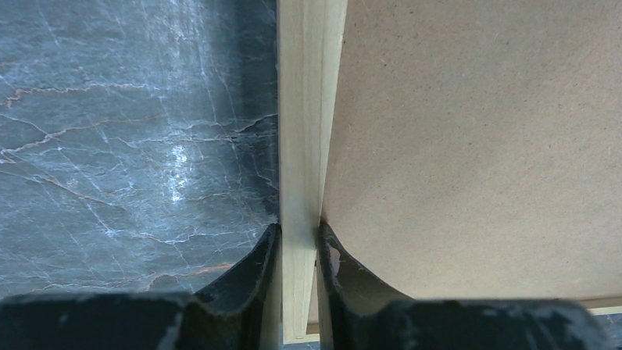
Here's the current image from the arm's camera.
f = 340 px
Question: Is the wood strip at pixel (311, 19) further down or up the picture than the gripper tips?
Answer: The wood strip at pixel (311, 19) is further up in the picture.

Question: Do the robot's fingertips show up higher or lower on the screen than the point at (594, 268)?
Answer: The robot's fingertips are higher in the image.

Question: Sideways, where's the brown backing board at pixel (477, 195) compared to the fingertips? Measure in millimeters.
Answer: From here, 77 mm to the right.

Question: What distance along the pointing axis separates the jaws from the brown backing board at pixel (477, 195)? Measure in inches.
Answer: Approximately 0.4 in.

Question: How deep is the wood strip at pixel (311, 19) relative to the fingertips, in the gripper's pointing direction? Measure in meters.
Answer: 0.011 m or so.

